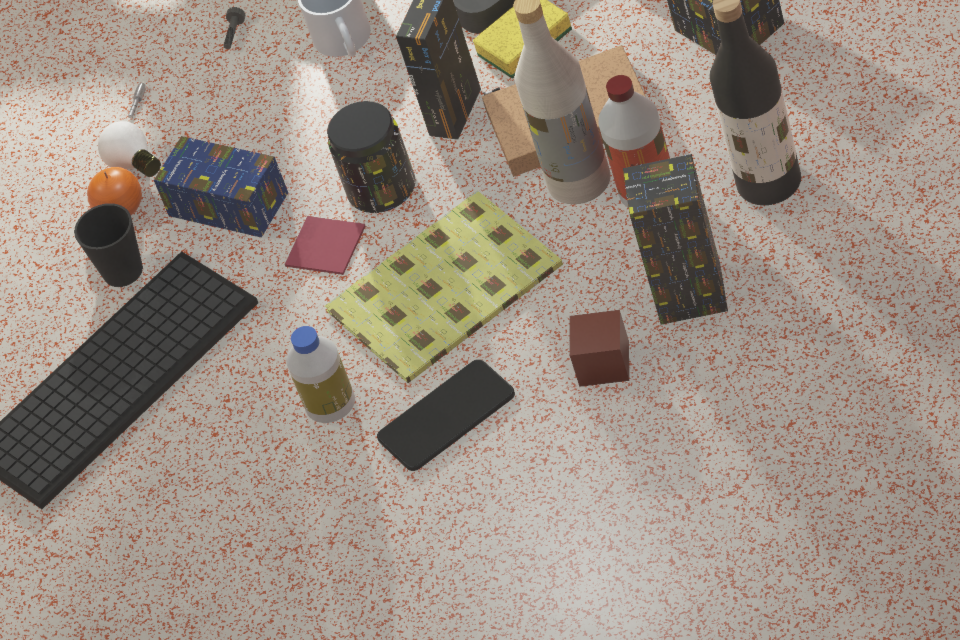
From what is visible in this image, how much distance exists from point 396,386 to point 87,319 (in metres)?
0.411

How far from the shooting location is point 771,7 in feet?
14.790

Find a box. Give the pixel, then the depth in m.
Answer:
(439, 66), 4.454 m

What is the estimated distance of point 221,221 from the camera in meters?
4.517

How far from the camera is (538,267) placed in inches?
172.14

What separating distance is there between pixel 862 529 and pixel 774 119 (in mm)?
504

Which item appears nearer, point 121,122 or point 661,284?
point 661,284

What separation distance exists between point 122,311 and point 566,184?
1.777ft

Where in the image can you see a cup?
(110,243)

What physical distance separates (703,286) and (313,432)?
0.471 meters

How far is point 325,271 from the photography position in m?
4.449

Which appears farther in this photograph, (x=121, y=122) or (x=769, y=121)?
(x=121, y=122)

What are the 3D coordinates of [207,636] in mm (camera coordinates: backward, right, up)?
(-4153, -297, -345)

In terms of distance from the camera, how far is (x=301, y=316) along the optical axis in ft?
14.487

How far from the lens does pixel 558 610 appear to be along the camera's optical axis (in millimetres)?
4074

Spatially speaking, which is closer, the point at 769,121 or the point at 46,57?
the point at 769,121

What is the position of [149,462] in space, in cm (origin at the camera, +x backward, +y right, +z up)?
(-432.6, -37.6, -16.2)

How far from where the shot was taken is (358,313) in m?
4.387

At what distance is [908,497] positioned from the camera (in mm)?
4069
